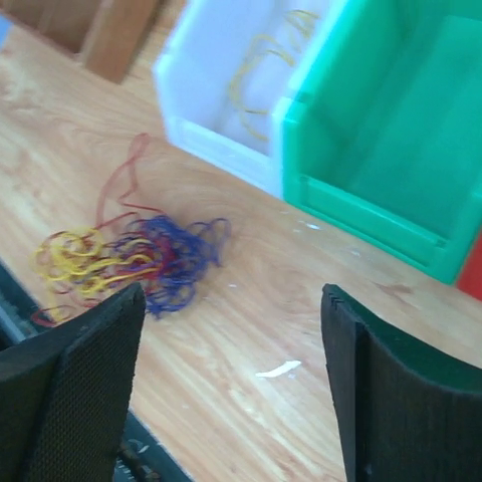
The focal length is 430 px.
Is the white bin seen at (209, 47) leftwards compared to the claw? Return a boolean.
True

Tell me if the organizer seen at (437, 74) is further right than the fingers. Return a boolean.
True

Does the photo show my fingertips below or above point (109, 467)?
Above.

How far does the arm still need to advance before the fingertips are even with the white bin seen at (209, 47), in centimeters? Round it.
25 centimeters.

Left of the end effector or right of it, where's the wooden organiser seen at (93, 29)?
Left.

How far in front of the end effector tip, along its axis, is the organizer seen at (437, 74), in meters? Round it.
0.19 meters.

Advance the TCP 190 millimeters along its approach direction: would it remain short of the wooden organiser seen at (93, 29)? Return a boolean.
True

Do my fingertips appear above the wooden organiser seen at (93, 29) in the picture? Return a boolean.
False.

